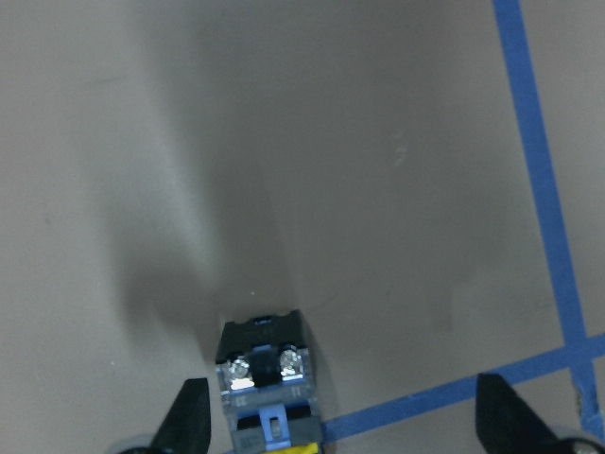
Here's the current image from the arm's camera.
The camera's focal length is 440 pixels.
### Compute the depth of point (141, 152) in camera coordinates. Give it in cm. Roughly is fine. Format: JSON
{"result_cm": 16}

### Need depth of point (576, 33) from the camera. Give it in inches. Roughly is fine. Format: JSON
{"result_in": 6}

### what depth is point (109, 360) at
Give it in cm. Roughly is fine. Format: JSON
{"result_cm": 17}

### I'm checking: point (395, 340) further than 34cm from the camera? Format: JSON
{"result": false}

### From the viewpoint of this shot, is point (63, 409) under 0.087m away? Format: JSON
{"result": false}

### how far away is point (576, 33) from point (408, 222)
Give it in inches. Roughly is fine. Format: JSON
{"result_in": 4}

